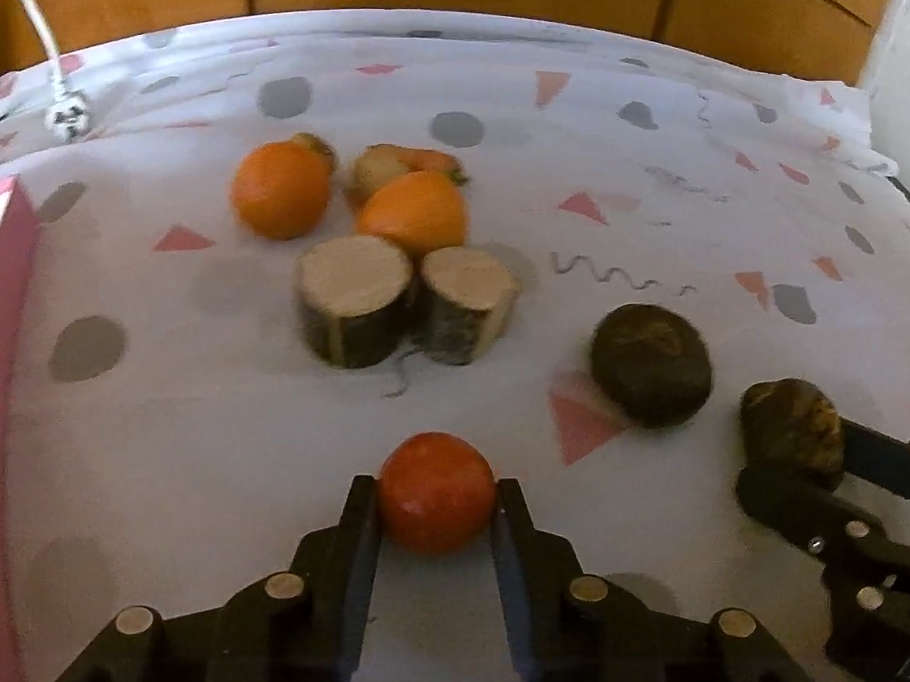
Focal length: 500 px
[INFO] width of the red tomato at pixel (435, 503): 0.03 metres
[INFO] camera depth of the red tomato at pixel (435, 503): 0.11 metres
